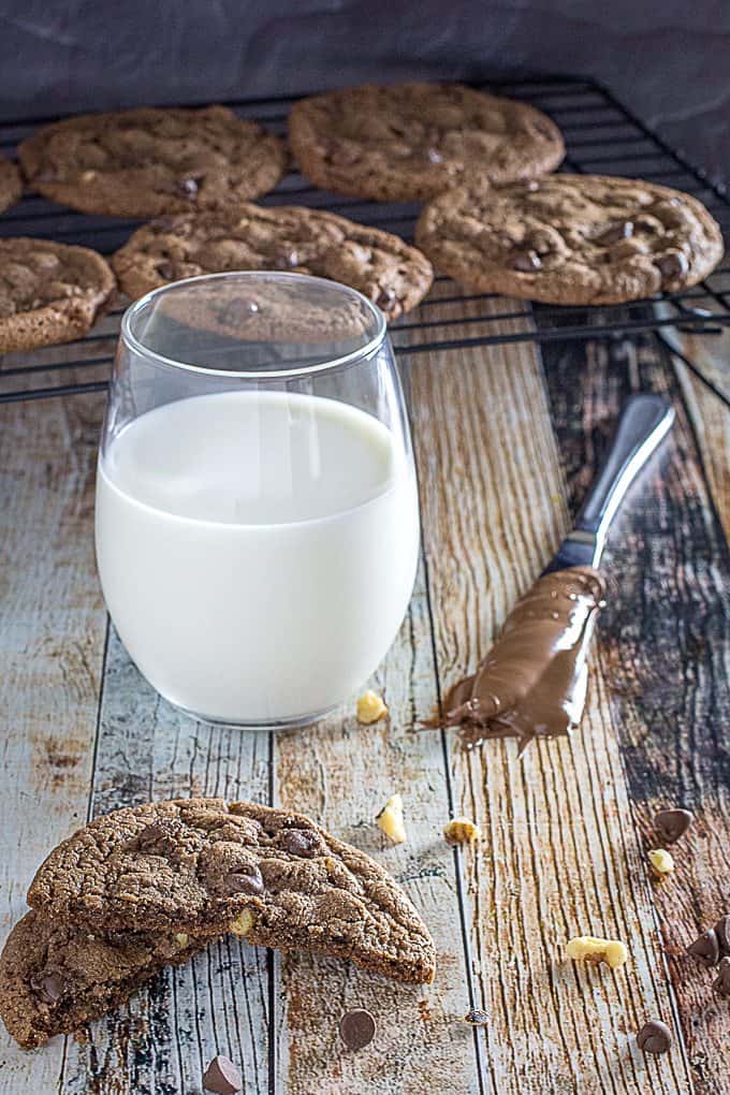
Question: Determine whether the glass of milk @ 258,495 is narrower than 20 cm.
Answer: yes

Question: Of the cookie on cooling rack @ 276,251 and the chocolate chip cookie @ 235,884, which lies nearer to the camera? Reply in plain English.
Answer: Between the cookie on cooling rack @ 276,251 and the chocolate chip cookie @ 235,884, the one that comes first in depth is the chocolate chip cookie.

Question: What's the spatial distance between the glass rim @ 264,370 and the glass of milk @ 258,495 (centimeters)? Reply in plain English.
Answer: The glass rim @ 264,370 and the glass of milk @ 258,495 sit about 5.1 cm from each other.

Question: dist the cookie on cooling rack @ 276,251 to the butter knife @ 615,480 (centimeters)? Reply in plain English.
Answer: The cookie on cooling rack @ 276,251 and the butter knife @ 615,480 sit about 13.2 cm from each other.

